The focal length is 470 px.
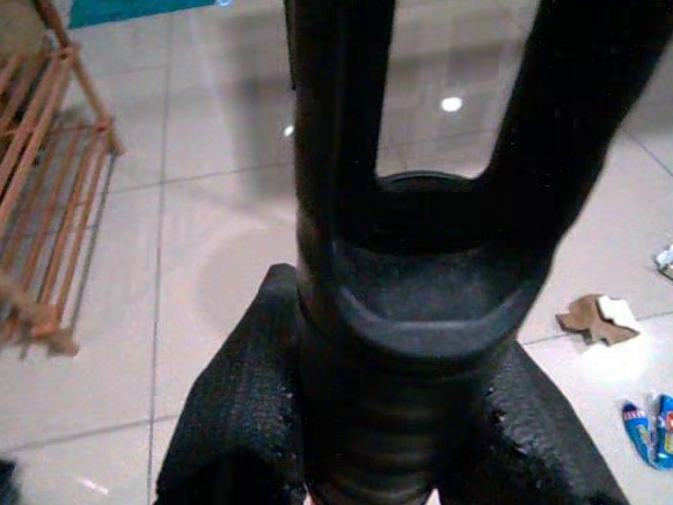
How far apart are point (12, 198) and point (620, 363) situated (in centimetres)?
99.2

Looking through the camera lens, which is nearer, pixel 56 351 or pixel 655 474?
pixel 655 474

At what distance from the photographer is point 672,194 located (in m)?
0.986

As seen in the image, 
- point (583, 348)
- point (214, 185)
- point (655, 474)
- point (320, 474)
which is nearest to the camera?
point (320, 474)

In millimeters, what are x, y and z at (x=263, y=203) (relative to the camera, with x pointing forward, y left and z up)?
(1005, 160, 107)

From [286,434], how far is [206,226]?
95.6 centimetres

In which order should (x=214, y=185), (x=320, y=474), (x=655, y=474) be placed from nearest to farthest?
1. (x=320, y=474)
2. (x=655, y=474)
3. (x=214, y=185)

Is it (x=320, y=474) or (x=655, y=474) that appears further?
(x=655, y=474)

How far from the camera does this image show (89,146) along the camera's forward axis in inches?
39.74

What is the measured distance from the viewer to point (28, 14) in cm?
86.5

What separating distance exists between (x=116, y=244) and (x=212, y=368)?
0.989 m

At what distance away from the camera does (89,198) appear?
3.262ft

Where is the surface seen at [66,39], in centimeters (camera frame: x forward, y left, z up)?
(92.0, 55.0, 43.3)

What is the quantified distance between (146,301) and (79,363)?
15.0 cm

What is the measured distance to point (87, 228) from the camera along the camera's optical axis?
979mm

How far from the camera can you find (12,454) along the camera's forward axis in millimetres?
709

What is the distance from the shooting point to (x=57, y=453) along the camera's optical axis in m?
0.709

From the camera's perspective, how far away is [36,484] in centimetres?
68.4

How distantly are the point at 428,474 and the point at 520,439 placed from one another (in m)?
0.015

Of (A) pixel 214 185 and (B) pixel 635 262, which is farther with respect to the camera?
(A) pixel 214 185

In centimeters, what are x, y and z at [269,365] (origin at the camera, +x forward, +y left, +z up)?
(6.2, 0.9, -1.5)

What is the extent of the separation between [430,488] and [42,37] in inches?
44.48

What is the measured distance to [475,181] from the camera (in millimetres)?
61
